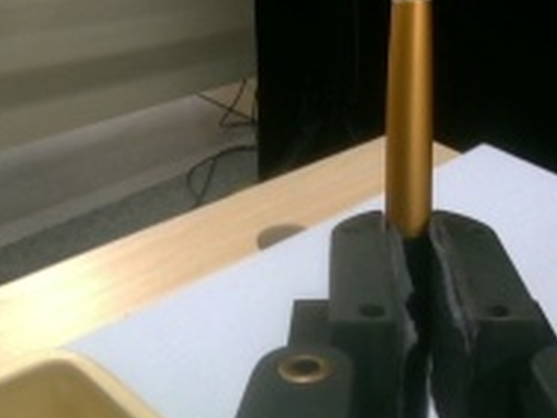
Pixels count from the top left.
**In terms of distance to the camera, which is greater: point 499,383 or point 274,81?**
point 274,81

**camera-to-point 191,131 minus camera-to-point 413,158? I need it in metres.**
2.062

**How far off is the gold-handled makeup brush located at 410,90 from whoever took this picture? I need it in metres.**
0.082

